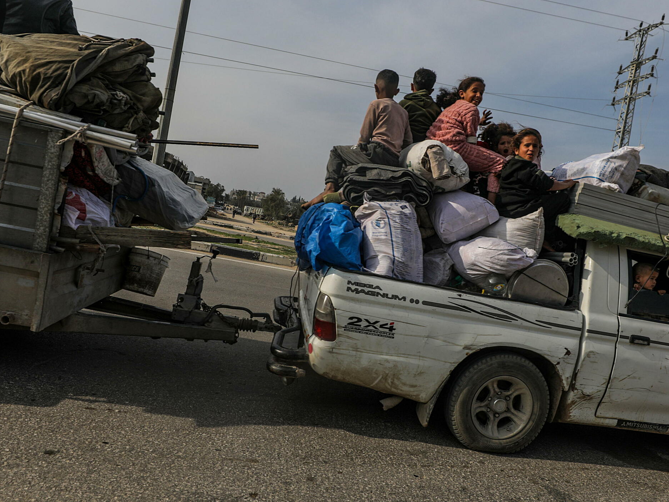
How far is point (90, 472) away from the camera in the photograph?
10.3 feet

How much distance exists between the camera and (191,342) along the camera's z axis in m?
6.37

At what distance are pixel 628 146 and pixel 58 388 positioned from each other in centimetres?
505

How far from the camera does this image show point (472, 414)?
4.14 metres

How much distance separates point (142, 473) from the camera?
3.20 metres

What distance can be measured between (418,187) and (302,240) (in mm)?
1058

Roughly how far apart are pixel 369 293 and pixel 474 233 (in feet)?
3.77

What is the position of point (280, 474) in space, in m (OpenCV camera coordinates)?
(-0.32, 1.34, 3.42)

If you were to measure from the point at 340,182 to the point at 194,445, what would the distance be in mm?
2630

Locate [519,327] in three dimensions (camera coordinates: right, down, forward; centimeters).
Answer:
(136, 56, 410)

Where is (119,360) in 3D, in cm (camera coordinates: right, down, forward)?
(-194, 99, 521)

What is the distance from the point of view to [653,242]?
4.23 meters

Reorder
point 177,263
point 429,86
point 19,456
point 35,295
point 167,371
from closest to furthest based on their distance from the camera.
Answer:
point 19,456
point 35,295
point 167,371
point 429,86
point 177,263

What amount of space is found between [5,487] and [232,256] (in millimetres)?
13348

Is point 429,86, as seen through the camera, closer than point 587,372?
No

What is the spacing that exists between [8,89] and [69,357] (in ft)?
7.55

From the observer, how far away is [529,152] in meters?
4.88

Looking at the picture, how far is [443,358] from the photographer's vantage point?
4035mm

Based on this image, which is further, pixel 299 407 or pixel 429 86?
pixel 429 86

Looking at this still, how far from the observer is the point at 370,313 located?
3.92 metres

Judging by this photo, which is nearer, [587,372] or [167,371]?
[587,372]

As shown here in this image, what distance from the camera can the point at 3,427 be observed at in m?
3.53

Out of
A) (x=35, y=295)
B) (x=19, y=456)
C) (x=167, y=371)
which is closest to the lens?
(x=19, y=456)
